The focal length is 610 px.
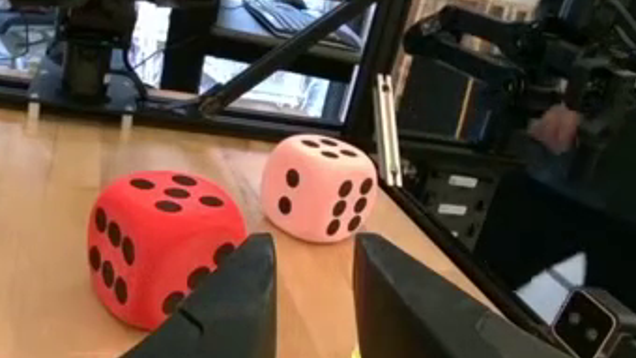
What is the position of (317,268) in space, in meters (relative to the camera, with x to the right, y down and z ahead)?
(-0.002, 0.065, 0.446)

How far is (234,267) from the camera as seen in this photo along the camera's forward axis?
0.297 feet

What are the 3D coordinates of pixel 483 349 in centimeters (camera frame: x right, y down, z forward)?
(1.8, 1.8, 6.9)

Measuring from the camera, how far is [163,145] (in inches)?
21.88

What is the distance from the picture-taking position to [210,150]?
0.574m

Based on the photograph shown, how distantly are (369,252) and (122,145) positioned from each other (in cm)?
47.1

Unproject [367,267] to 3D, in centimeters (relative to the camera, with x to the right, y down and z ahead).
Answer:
(0.7, 1.3, 9.5)

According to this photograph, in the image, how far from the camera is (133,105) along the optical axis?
1.996 ft

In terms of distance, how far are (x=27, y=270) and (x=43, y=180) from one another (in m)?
0.111

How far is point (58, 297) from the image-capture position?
1.099 ft

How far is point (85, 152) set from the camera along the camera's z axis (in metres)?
0.495

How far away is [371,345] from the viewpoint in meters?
0.095

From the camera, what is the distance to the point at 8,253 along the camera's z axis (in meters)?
0.353

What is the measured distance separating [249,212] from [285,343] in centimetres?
15.1

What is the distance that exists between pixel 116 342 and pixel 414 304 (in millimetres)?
277

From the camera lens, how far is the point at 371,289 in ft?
0.308

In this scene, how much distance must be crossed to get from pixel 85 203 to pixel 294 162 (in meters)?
0.160
